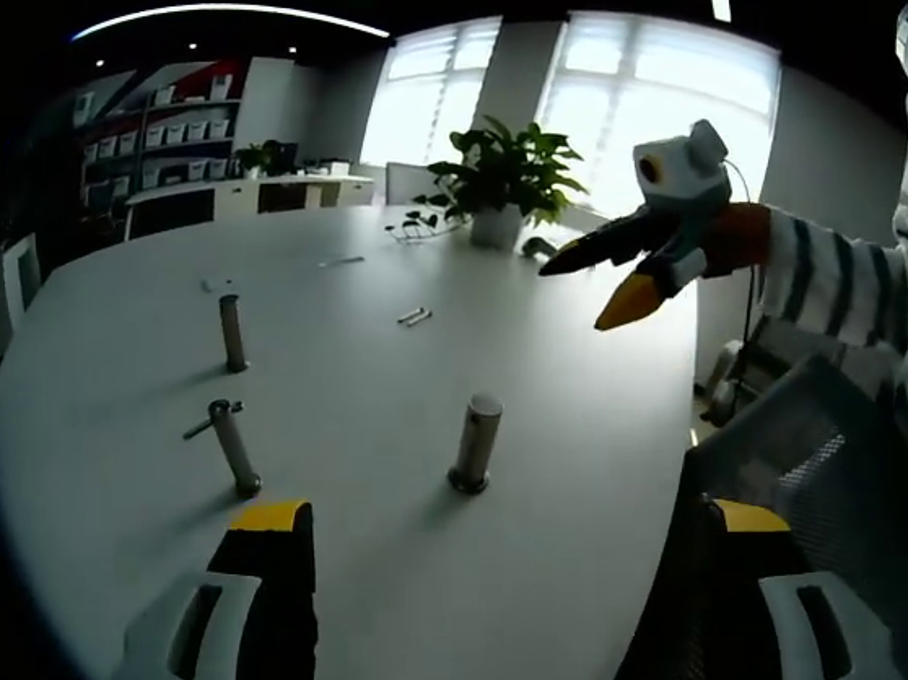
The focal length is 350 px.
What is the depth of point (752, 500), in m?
0.206
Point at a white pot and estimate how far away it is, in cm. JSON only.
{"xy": [495, 228], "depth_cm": 85.6}
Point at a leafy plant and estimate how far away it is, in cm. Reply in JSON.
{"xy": [519, 170], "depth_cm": 77.4}
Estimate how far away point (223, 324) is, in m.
0.214
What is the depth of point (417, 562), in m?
0.157
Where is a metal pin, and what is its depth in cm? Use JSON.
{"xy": [248, 483], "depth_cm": 15.0}
